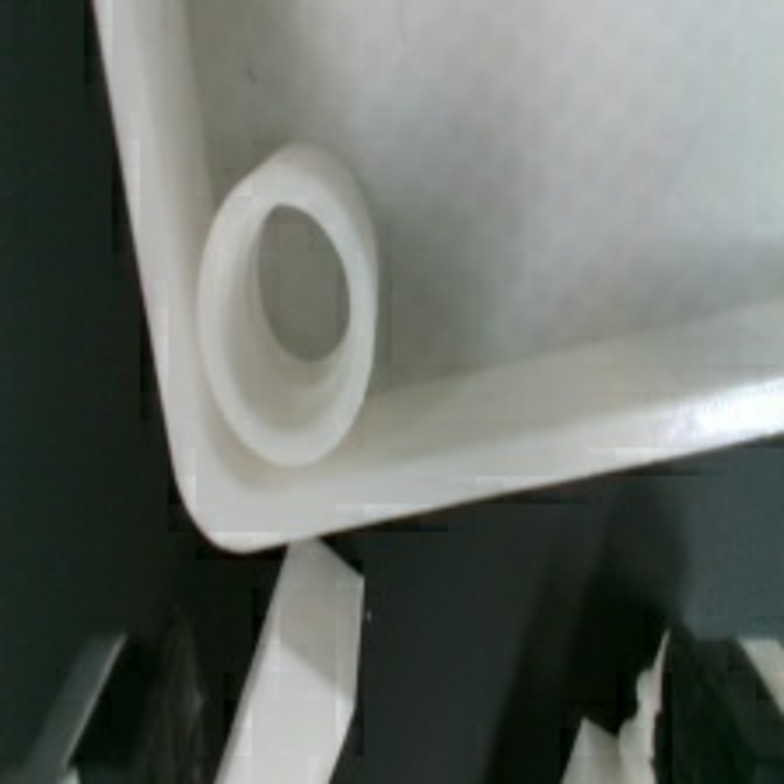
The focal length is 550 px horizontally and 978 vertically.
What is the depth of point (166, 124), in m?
0.100
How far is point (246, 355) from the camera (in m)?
0.115
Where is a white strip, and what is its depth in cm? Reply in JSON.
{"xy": [316, 666], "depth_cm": 12.4}
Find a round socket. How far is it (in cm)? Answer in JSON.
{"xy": [288, 309], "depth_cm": 13.1}
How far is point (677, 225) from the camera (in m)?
0.127
